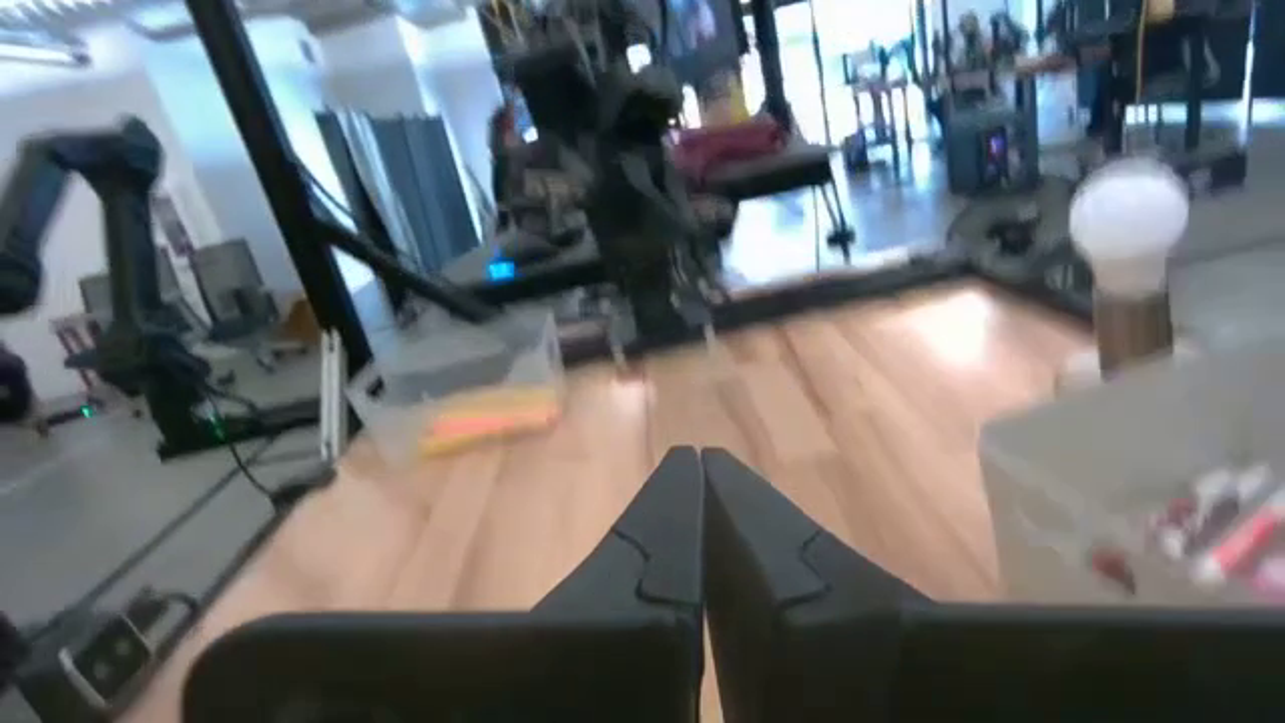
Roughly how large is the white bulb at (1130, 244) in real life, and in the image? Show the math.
Physical size ≈ 8.4 cm
Opposite edges: (1130, 159), (1130, 296)
Size in the image = 296 − 159 = 137 px
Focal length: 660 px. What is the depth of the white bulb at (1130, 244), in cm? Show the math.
Depth = focal length × physical size / size in the image = 660 × 8.4 / 137 = 40.5 cm
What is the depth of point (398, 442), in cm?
62.1
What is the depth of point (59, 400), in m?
4.51
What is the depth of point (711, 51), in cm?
103.8
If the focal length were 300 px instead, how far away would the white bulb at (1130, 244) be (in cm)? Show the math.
Depth = focal length × physical size / size in the image = 300 × 8.4 / 137 = 18.4 cm
